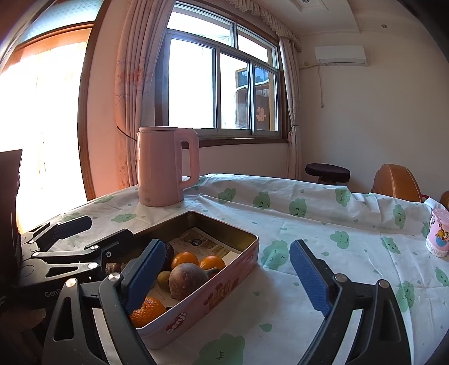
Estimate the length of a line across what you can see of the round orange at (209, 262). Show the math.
Real size ~ 3.2 cm
Edges: (199, 262), (224, 262)
Size in pixels = 224 - 199 = 25 px
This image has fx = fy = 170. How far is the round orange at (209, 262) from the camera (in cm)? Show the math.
Distance from the camera = focal length * real size / size in pixels = 170 * 3.2 / 25 = 21.8 cm
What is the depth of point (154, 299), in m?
0.14
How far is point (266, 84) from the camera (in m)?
1.92
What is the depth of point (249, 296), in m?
0.18
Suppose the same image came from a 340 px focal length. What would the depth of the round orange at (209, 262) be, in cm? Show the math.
Distance from the camera = focal length * real size / size in pixels = 340 * 3.2 / 25 = 43.5 cm
